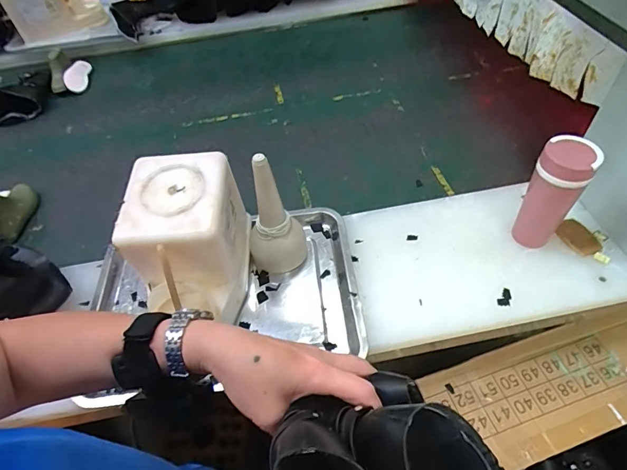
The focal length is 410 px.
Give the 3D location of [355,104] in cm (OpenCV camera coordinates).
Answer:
(10.2, -31.3, 97.9)

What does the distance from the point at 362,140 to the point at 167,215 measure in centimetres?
51.5

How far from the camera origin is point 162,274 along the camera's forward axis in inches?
20.23

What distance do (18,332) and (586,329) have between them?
0.769 metres

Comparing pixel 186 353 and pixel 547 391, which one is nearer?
pixel 186 353

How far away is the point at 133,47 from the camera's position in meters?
1.109

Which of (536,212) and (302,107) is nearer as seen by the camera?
(536,212)

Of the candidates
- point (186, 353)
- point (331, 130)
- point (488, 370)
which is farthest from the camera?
point (331, 130)

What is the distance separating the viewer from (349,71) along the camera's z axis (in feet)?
3.396

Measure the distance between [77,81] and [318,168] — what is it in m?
0.654

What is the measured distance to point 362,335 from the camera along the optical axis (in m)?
0.556

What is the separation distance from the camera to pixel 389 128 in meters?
0.913

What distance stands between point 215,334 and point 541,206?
0.499m

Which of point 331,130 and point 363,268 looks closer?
point 363,268

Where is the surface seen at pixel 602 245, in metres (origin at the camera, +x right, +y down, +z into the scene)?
(0.440, 0.016, 0.620)

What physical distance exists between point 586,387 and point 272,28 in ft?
3.774

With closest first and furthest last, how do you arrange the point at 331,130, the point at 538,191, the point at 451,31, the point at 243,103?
1. the point at 538,191
2. the point at 331,130
3. the point at 243,103
4. the point at 451,31

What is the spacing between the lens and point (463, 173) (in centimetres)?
82.1

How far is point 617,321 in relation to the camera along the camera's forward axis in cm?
67.5

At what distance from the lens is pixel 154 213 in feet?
1.647

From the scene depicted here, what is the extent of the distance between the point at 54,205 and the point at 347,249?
0.630m

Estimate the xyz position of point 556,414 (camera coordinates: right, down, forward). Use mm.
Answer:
(356, 263, 599)

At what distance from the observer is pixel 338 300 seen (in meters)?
0.611
